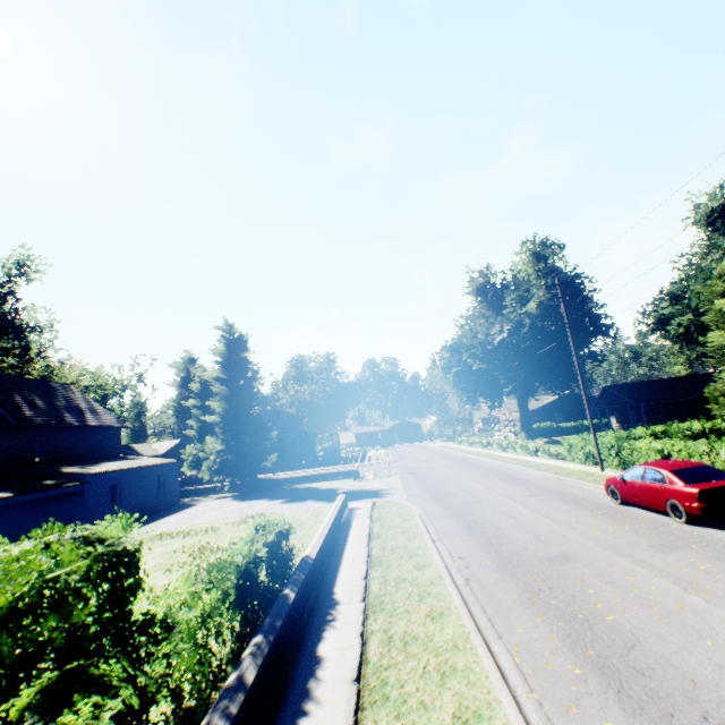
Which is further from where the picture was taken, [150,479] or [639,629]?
[150,479]

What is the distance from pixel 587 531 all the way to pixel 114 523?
41.4 ft

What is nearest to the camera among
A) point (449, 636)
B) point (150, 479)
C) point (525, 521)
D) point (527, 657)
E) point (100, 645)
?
point (100, 645)

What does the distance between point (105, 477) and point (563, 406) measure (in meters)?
61.0

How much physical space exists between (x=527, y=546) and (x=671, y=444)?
11.3 meters

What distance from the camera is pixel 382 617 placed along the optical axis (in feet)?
24.3

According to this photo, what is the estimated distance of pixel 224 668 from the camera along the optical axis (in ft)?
19.0

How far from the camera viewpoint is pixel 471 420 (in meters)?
78.8

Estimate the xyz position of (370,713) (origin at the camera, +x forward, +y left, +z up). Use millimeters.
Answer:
(4918, -115, -4757)

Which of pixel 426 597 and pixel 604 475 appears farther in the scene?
pixel 604 475

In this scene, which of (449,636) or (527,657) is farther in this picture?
(449,636)

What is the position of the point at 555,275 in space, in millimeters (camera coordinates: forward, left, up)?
(38531, -20530, 9211)

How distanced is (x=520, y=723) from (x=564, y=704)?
32.8 inches

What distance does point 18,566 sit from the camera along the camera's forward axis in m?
4.48

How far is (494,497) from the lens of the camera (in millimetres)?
17766

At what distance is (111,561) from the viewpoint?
16.7ft

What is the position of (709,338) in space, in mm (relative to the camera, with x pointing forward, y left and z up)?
(25203, -24140, 1693)

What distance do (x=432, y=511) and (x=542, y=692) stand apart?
11.7 m

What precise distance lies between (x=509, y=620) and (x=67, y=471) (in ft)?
81.0

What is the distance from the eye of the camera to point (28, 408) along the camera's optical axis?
81.2ft

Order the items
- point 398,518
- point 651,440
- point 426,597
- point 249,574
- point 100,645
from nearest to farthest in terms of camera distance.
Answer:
point 100,645 < point 249,574 < point 426,597 < point 398,518 < point 651,440

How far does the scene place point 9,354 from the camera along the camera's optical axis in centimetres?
3450

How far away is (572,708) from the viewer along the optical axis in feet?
15.5
